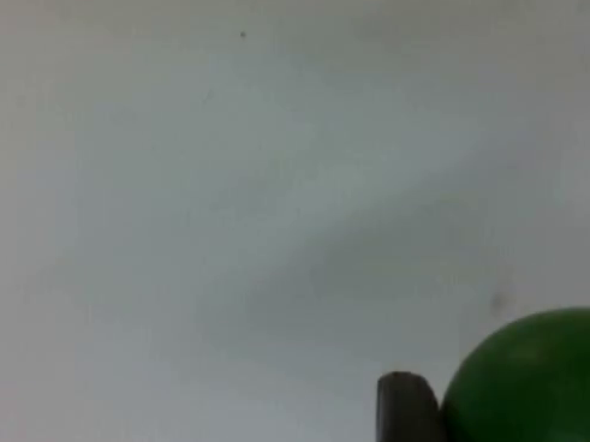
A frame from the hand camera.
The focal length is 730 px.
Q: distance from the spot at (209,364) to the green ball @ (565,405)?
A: approximately 14.5 cm
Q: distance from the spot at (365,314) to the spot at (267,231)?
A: approximately 4.0 cm
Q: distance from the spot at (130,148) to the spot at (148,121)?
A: approximately 1.0 cm
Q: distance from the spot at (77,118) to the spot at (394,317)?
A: approximately 11.8 cm
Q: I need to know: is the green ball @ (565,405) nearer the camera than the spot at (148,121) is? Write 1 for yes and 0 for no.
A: 1
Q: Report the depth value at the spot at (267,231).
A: approximately 23.1 cm
